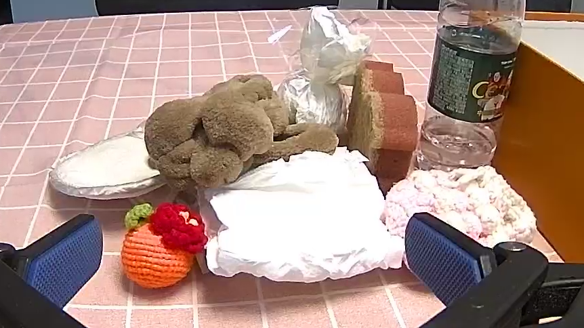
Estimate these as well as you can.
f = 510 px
camera to the plastic bottle near <482, 5> distance pls
Report lengths in inches. -> The camera is 11.9in from the plastic bottle near <482, 5>.
Estimate the crocheted orange ball's real width, not how big it looks in the image. Report lengths in inches. -> Maybe 1.5in.
